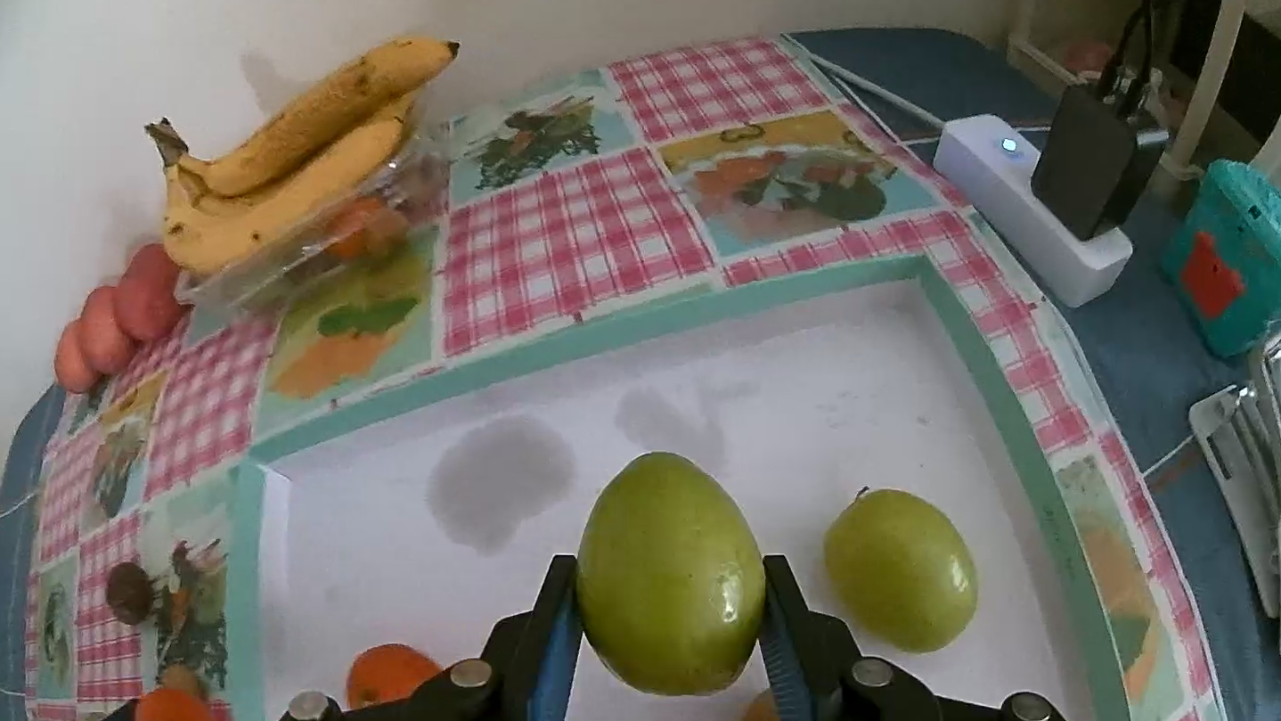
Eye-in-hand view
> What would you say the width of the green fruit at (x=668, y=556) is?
3.7 centimetres
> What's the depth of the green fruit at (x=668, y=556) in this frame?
9.9 centimetres
